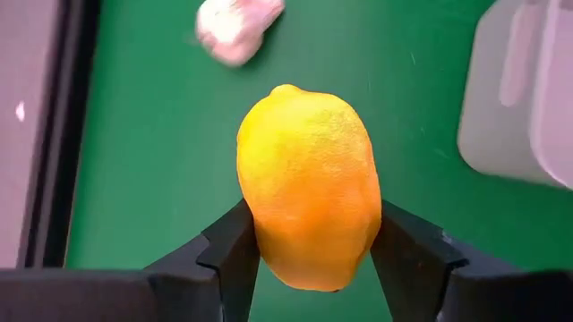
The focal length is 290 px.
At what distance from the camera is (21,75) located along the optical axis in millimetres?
220

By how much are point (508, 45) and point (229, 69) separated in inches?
7.09

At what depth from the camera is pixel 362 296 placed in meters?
0.212

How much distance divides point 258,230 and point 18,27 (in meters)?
0.272

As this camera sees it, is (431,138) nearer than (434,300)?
No

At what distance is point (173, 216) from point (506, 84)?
9.17 inches

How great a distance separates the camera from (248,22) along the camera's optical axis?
18.0 cm

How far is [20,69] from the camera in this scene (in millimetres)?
221

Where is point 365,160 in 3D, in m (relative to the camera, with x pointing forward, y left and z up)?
(0.085, -0.022, 0.001)

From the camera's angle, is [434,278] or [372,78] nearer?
[434,278]

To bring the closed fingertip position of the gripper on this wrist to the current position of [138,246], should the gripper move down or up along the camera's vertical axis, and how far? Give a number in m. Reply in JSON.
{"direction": "down", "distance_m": 0.045}

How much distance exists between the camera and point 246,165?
88 mm

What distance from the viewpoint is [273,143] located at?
8.2 centimetres

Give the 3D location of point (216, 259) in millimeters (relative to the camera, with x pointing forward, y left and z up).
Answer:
(62, 15, -20)

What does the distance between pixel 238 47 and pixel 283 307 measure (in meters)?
0.187

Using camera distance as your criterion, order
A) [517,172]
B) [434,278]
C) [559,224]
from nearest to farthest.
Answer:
1. [434,278]
2. [517,172]
3. [559,224]

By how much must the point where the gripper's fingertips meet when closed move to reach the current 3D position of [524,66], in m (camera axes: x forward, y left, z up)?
(0.035, -0.108, 0.068)

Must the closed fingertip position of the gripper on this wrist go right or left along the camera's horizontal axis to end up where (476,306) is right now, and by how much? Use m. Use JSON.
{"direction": "right", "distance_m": 0.024}

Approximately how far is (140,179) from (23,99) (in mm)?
107

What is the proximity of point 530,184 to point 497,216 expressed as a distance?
33mm

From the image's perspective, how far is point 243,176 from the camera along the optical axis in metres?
0.089

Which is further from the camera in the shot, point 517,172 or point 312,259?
point 517,172

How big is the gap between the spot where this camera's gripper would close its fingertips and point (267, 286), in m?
0.132

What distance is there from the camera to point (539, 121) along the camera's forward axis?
0.130 m

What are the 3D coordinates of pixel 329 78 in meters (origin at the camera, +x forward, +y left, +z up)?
(0.218, -0.030, 0.064)

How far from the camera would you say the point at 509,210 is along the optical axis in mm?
208

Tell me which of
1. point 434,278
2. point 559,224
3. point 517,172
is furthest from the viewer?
point 559,224
